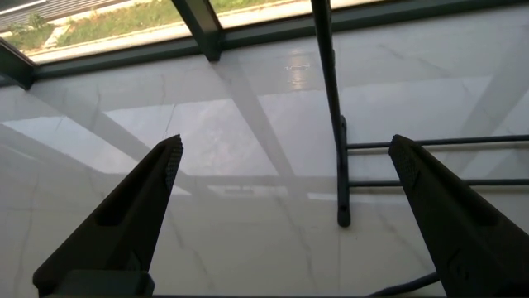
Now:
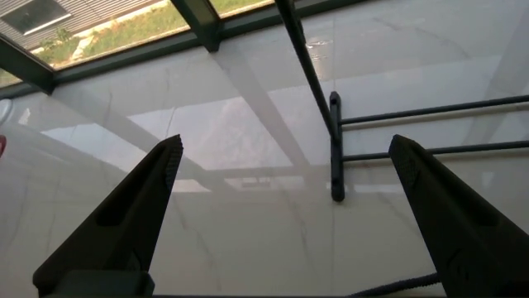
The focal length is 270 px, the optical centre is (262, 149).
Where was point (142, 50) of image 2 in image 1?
[137, 53]
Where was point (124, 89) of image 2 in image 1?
[114, 94]
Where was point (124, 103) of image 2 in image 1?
[115, 110]
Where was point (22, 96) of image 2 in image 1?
out of view
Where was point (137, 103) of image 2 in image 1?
[131, 112]
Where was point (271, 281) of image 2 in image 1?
out of view
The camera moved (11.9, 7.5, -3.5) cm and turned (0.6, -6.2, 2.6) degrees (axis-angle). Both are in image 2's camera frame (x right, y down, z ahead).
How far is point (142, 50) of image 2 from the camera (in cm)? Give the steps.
Match in image 1: (137, 53)
Lens distortion: small
Corrected for the turn = (137, 53) rotated by (-0.6, 6.2, -2.6) degrees = (167, 65)
Disparity in x = 167 - 142 = 25 px
Pixels from centre = 167 - 262 = -95 px
Depth = (focal length * move right - pixels from centre * move ahead) / disparity = (270 * 11.9 - (-95) * (-3.5)) / 25 = (3213 - 332.5) / 25 = 2880.5 / 25 = 115.2 cm
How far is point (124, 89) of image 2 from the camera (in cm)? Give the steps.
Match in image 1: (114, 94)
Lens distortion: small
Corrected for the turn = (114, 94) rotated by (-0.6, 6.2, -2.6) degrees = (148, 105)
Disparity in x = 148 - 124 = 24 px
Pixels from centre = 148 - 262 = -114 px
Depth = (focal length * move right - pixels from centre * move ahead) / disparity = (270 * 11.9 - (-114) * (-3.5)) / 24 = (3213 - 399) / 24 = 2814 / 24 = 117.2 cm
